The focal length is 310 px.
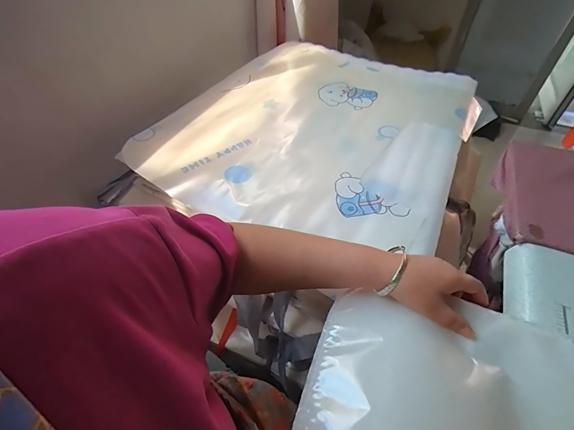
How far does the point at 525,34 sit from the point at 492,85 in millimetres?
311

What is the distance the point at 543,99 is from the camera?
80.24 inches

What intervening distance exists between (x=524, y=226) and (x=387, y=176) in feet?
0.73

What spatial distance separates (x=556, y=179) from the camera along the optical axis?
0.56 meters

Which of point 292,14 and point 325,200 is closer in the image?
point 325,200

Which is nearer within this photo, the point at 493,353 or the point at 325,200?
the point at 493,353

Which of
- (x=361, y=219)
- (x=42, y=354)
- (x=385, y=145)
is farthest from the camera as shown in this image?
(x=385, y=145)

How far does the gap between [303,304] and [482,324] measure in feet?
1.06

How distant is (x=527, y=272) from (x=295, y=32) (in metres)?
1.03

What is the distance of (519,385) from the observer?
33.6 cm

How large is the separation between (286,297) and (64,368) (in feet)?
1.67

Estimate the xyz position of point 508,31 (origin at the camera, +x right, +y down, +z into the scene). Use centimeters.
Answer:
(134.8, -111.3, 191.0)

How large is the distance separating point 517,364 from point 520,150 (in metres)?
0.42

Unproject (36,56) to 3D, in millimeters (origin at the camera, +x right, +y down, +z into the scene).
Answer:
(-480, -304, 603)

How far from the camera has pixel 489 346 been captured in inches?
14.17

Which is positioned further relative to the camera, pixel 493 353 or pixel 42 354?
pixel 493 353

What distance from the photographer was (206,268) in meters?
0.30

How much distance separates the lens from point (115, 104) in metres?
0.89

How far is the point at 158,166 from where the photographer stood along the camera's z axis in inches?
23.08

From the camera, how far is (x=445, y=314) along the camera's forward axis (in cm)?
35.5

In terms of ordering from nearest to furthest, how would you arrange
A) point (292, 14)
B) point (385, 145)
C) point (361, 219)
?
point (361, 219), point (385, 145), point (292, 14)

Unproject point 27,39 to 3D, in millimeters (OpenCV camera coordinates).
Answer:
(-456, -309, 554)

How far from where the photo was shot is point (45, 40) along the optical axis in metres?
0.56
